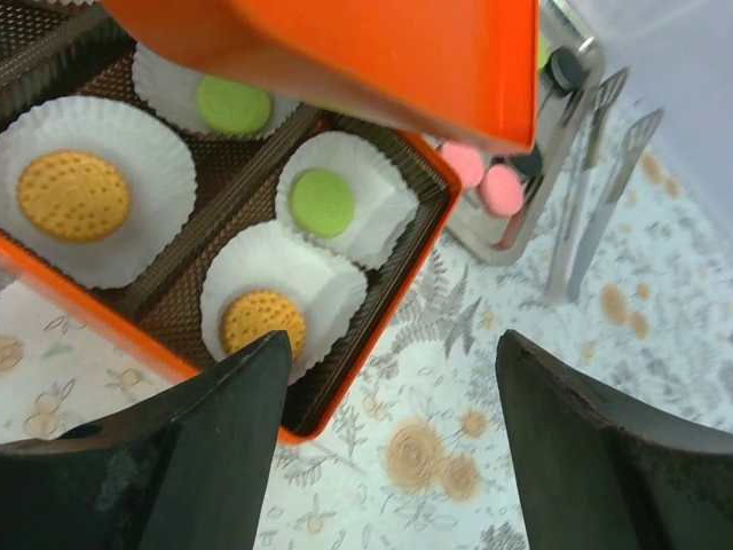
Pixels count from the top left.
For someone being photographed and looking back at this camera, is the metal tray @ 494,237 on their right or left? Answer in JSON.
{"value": "left"}
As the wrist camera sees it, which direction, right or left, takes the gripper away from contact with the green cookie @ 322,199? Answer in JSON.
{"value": "right"}
